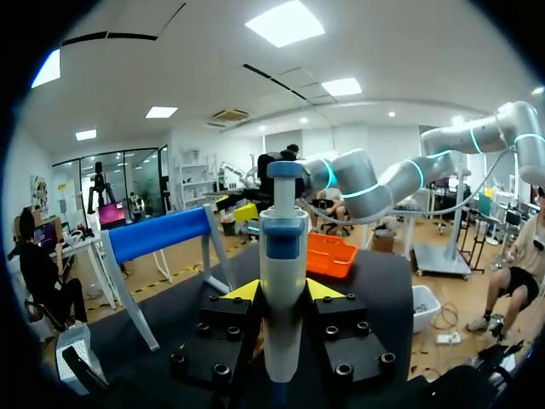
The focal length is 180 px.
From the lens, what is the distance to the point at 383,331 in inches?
11.99

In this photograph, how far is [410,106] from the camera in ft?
8.246

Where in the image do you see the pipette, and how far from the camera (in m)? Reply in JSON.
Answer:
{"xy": [283, 282], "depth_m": 0.085}

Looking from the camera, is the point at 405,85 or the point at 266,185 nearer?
the point at 266,185

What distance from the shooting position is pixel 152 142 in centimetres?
434.2

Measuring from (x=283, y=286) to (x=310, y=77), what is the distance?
3102 millimetres

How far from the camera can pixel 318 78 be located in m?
2.273

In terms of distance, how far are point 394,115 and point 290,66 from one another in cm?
302.0

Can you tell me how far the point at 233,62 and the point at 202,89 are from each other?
0.925m

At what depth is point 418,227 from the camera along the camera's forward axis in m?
3.072

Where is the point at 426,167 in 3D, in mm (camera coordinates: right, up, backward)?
(405, 128, -373)

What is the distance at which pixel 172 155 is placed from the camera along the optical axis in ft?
13.154

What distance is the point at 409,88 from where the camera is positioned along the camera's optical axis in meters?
1.962

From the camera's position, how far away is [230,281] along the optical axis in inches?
18.06

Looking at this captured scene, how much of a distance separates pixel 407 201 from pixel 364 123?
155.51 inches

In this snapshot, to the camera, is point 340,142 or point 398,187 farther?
point 340,142

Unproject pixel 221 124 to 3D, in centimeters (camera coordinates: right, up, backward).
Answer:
(-163.7, 244.2, -438.8)

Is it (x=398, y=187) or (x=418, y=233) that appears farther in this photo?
(x=418, y=233)
